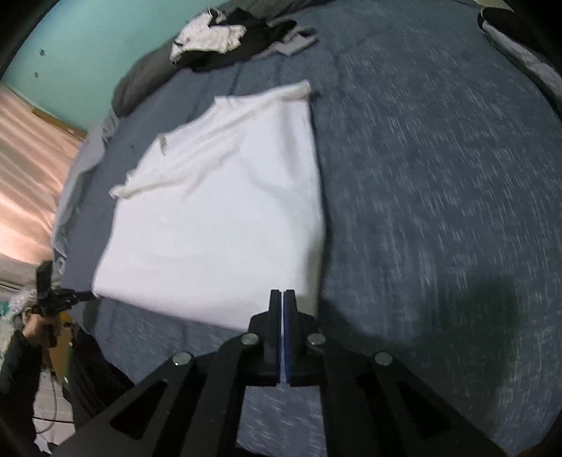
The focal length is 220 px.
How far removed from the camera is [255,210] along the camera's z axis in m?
0.196

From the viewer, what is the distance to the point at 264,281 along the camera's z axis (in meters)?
0.164

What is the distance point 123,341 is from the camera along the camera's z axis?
9.79 inches

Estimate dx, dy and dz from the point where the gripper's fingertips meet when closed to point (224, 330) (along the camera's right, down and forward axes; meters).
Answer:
(-0.052, 0.043, 0.050)

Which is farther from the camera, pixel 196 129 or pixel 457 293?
pixel 196 129

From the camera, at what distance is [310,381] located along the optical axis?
64 mm

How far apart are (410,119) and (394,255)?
14.1cm

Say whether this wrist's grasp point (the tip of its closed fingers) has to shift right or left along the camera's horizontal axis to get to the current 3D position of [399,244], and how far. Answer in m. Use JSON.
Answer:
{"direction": "right", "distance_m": 0.080}

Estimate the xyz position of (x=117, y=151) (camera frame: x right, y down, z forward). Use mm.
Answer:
(-671, -369, 648)

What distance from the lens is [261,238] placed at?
18.0cm

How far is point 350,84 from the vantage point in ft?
0.699

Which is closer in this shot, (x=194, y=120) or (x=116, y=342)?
(x=116, y=342)

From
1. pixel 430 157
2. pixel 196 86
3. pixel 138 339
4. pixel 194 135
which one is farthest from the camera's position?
pixel 196 86

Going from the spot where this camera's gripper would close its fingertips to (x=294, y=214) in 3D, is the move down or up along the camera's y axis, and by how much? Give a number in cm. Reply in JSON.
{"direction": "up", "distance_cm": 5.8}

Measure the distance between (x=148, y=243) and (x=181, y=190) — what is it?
0.093 m

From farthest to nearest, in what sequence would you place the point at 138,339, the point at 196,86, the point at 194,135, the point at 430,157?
the point at 196,86, the point at 194,135, the point at 138,339, the point at 430,157

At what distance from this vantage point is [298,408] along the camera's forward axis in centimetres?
12.2

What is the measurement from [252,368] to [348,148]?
19.0 centimetres

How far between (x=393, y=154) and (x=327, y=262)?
11.0cm

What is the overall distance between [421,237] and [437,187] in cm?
4.5

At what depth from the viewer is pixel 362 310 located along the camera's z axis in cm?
13.3

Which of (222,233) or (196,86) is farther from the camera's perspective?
(196,86)

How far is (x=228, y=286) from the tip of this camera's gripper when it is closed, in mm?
69

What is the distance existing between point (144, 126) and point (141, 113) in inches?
10.17

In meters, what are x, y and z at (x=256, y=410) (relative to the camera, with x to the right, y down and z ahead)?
(-0.020, 0.132, 0.134)

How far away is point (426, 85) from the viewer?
0.533 ft

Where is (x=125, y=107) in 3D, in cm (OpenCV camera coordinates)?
(-84.4, -72.6, 78.3)
